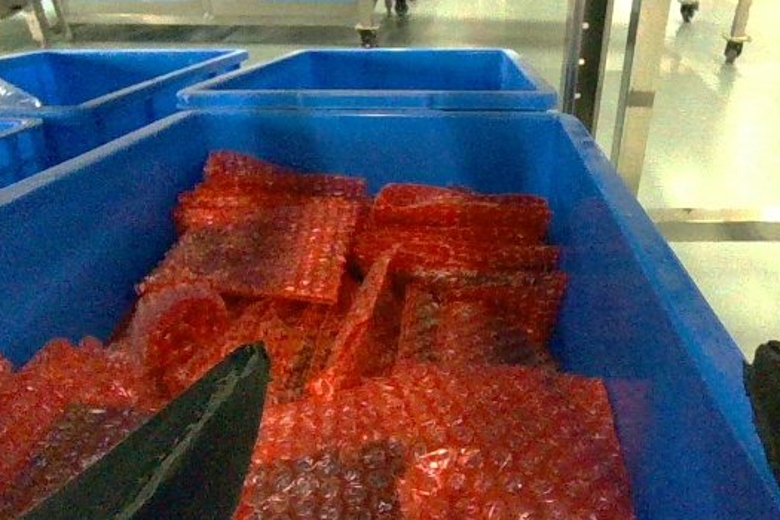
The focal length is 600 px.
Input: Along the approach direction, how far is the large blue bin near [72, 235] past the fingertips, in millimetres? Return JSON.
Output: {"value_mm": 229}
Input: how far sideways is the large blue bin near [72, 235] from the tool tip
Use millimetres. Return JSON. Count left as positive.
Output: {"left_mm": 242}
